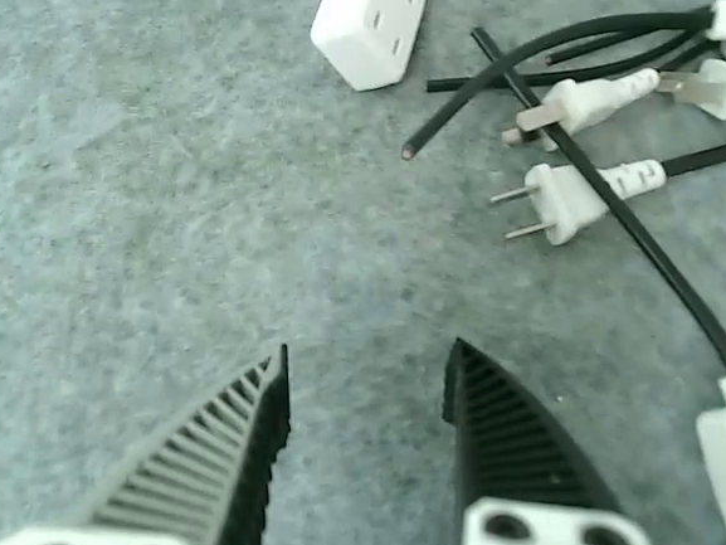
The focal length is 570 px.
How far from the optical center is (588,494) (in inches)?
2.82

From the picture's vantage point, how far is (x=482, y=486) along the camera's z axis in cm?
7.4

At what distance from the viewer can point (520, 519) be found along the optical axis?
6.5cm

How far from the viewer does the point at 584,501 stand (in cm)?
7.1

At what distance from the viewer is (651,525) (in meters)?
0.146

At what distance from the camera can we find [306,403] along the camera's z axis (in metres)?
0.151

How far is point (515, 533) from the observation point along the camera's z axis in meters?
0.066

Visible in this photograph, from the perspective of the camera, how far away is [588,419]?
5.90 inches
